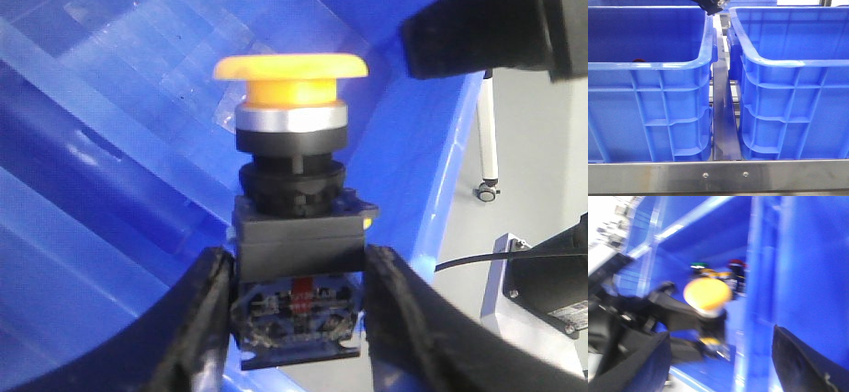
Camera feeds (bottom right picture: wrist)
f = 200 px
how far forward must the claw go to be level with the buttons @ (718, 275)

0.428 m

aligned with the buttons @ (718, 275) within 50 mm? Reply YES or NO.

NO

